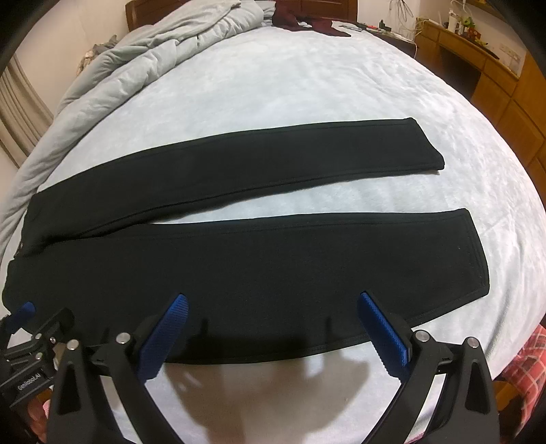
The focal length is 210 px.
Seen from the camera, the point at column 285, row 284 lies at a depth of one hundred eighty-three millimetres.
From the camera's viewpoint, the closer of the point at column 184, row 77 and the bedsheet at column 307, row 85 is the bedsheet at column 307, row 85.
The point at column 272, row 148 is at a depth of two hundred sixty-six millimetres.
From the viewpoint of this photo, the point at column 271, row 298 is one hundred seventy-nine millimetres away.
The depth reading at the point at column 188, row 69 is five hundred thirty-nine millimetres.
